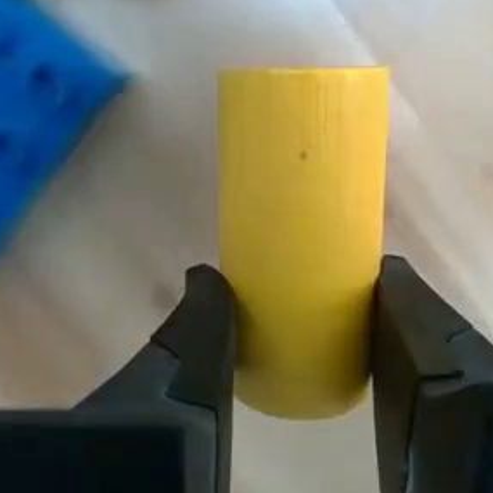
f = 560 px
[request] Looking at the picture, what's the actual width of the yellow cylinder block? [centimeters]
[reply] 2.9 centimetres
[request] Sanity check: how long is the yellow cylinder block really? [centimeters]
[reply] 5.9 centimetres
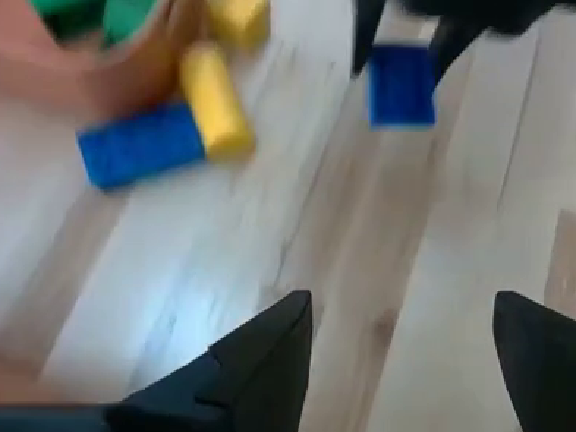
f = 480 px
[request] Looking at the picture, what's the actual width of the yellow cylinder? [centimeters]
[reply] 2.7 centimetres
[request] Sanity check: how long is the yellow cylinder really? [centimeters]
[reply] 7.1 centimetres
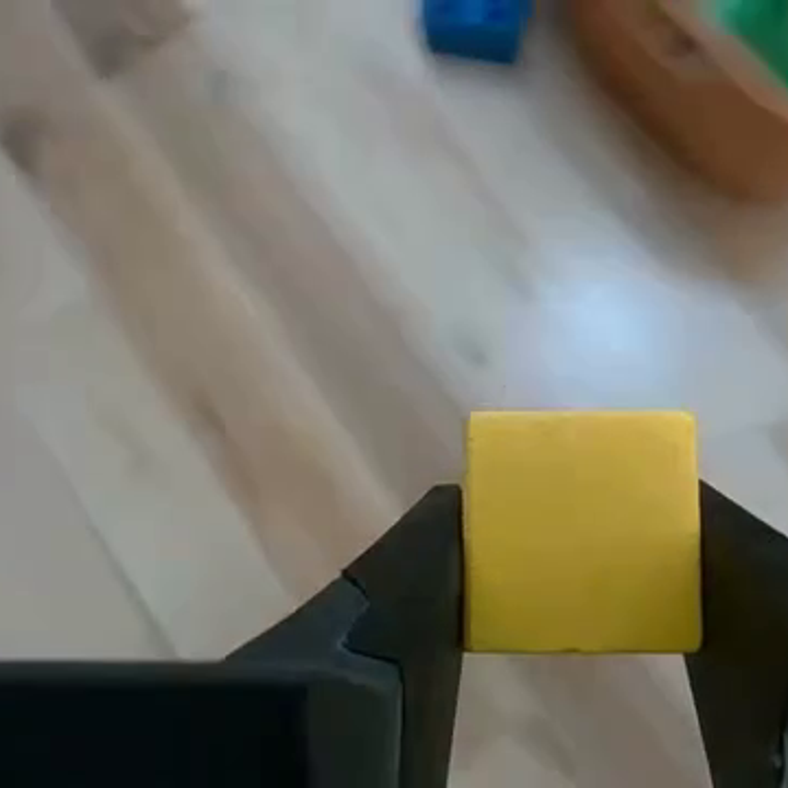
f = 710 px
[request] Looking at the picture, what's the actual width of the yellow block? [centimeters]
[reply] 2.9 centimetres
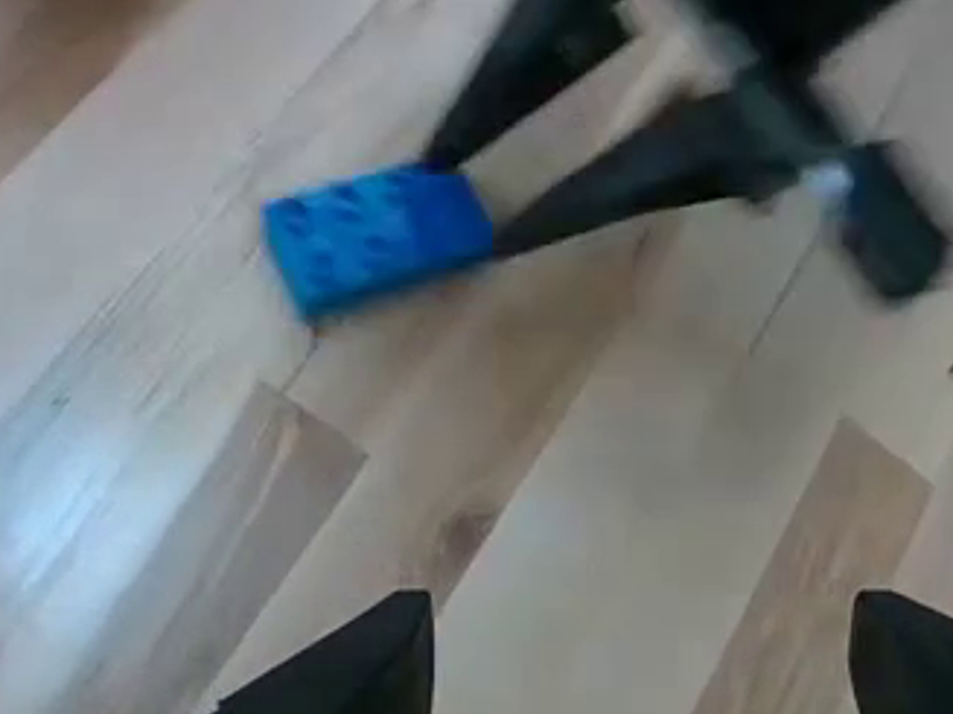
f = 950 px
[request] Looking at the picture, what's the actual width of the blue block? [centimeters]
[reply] 3.6 centimetres
